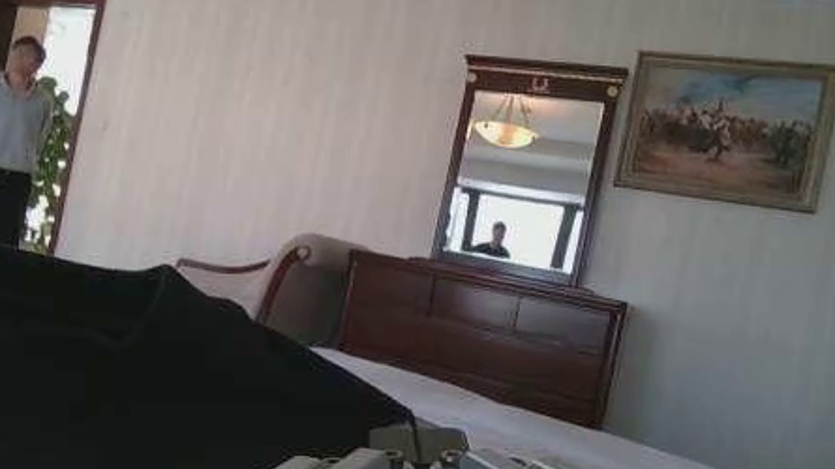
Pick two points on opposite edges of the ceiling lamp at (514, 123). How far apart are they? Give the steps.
True span ≈ 23.7 cm
Edges: (489, 144), (530, 110)
Apparent span = √((530 - 489)² + (144 - 110)²) = 53 px
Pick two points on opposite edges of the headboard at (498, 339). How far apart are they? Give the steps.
True span ≈ 111.7 cm
Edges: (346, 306), (614, 364)
Apparent span = √((614 - 346)² + (364 - 306)²) = 274 px
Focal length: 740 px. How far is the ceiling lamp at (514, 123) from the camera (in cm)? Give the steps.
Depth = focal length · true span / apparent span = 740 · 23.7 / 53 = 330.9 cm
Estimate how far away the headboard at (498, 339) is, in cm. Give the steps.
Depth = focal length · true span / apparent span = 740 · 111.7 / 274 = 301.7 cm
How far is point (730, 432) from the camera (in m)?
3.032
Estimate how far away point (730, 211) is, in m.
3.088
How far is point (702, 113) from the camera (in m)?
3.140
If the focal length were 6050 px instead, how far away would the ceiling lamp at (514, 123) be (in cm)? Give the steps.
Depth = focal length · true span / apparent span = 6050 · 23.7 / 53 = 2705.4 cm
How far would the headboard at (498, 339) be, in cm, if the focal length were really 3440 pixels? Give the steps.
Depth = focal length · true span / apparent span = 3440 · 111.7 / 274 = 1402.4 cm
